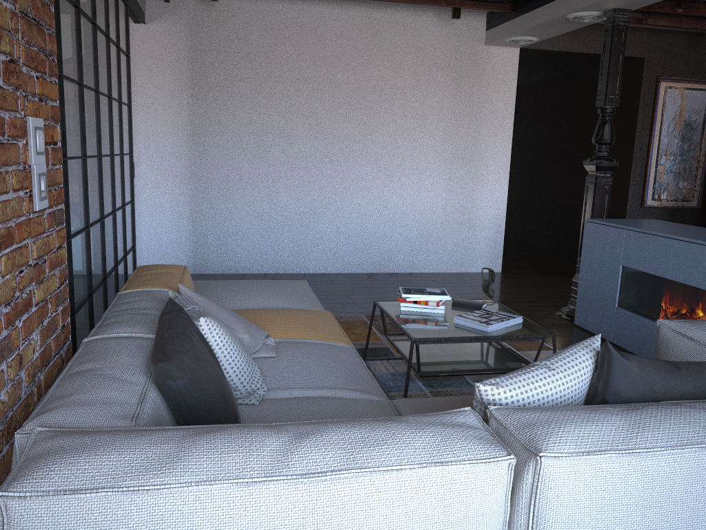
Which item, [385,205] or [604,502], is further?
[385,205]

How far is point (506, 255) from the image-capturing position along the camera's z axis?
8091 millimetres

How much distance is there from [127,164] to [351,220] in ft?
7.99

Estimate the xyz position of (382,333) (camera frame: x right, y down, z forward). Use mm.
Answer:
(214, 460, 4354)

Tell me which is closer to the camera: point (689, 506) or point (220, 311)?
point (689, 506)

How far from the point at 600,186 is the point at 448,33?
2.49 meters

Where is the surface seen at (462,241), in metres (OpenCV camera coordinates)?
(1.21, -0.30, 6.75)

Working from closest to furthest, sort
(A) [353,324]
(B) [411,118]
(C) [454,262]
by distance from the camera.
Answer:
(A) [353,324]
(B) [411,118]
(C) [454,262]

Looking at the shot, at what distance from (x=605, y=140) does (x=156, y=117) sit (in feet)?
13.2

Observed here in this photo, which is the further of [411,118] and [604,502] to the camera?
[411,118]

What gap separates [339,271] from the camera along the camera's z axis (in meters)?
6.53

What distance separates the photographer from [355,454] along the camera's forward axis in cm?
128

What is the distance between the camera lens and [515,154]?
32.1 feet

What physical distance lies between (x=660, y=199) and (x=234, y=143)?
192 inches

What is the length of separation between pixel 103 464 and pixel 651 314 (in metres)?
3.68

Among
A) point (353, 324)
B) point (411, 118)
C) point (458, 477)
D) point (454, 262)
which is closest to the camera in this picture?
point (458, 477)

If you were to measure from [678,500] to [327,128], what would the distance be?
530 centimetres

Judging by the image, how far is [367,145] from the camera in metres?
6.33

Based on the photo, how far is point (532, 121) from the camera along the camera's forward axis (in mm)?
9237

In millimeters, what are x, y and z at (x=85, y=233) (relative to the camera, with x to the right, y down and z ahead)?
(-1441, -191, 3298)

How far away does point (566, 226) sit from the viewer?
8.34m

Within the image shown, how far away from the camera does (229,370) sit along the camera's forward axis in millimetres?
2069

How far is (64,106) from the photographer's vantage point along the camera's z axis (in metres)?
2.81
